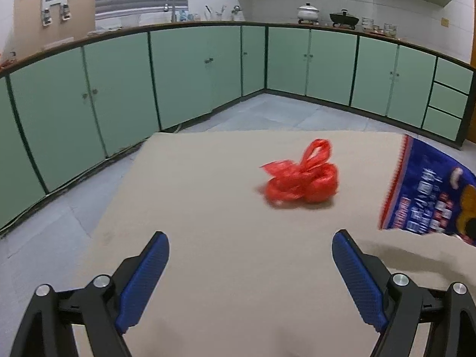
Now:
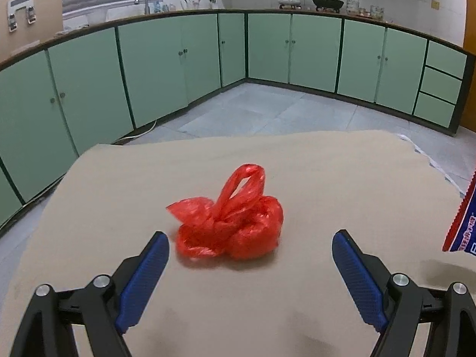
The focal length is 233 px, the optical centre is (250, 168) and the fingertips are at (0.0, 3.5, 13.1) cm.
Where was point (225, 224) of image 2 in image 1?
[308, 174]
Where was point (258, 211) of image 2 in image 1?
[326, 168]
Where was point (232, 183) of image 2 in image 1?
[310, 149]
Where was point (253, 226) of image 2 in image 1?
[324, 177]
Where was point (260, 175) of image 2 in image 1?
[327, 146]
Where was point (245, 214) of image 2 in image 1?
[319, 169]
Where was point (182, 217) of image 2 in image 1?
[274, 172]
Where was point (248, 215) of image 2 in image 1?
[320, 170]
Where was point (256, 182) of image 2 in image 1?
[325, 149]
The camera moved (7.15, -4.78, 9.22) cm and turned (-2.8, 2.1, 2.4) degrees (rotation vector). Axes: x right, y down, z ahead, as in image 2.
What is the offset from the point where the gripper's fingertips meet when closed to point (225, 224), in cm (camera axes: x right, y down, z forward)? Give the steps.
In image 1: (308, 174)
Lens distortion: small
Without the rotation = (308, 174) rotated by (2.8, -2.1, -2.4) degrees = (299, 160)
Parallax in x = 299 - 225 = 74 px
Pixels from centre = 299 - 250 = 49 px
Depth = (focal length * move right - pixels from centre * move ahead) / parallax = (233 * 7.15 - 49 * 9.22) / 74 = (1665.95 - 451.78) / 74 = 1214.17 / 74 = 16.4 cm
Right of the camera: about -1.9 cm
Down from the camera: about 4.1 cm
From the fingertips = (right, down, depth) - fingertips = (-1.9, 4.1, 16.4) - (0.0, 3.5, 13.1) = (-1.9, 0.6, 3.3) cm
Would the fingertips close on that exact spot? no
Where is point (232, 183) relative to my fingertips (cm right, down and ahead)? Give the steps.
In image 1: (310, 149)
Lens distortion: small
Without the rotation = (310, 149) rotated by (2.8, -2.1, -2.4) degrees = (300, 135)
Parallax in x = 300 - 232 = 68 px
Pixels from centre = 300 - 250 = 50 px
Depth = (focal length * move right - pixels from centre * move ahead) / parallax = (233 * 7.15 - 50 * 9.22) / 68 = (1665.95 - 461) / 68 = 1204.95 / 68 = 17.7 cm
Right of the camera = (x - centre x) * depth / focal length = (232 - 250) * 17.7 / 233 = -1.4 cm
Down from the camera = (y - centre y) * depth / focal length = (183 - 168) * 17.7 / 233 = 1.1 cm
From the fingertips = (right, down, depth) - fingertips = (-1.4, 1.1, 17.7) - (0.0, 3.5, 13.1) = (-1.4, -2.4, 4.6) cm
Would the fingertips close on that exact spot? no
